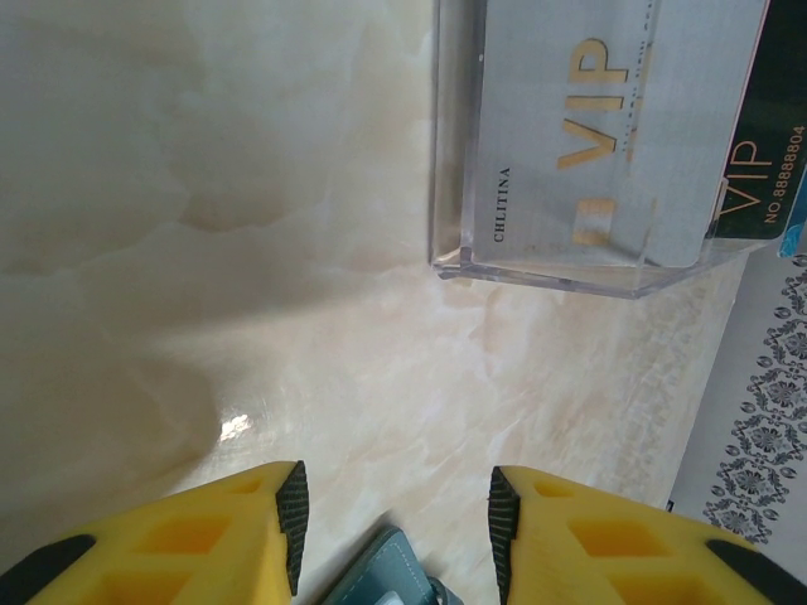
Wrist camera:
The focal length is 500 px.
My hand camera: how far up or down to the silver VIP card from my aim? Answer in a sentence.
According to the wrist camera, the silver VIP card sits relative to the claw's center line at 6.5 cm up.
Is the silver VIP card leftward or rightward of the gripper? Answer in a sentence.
The silver VIP card lies to the gripper's right.
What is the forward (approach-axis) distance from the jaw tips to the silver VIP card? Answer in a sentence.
Measured along the approach axis, the fingertips are short of the silver VIP card by 4.7 cm.
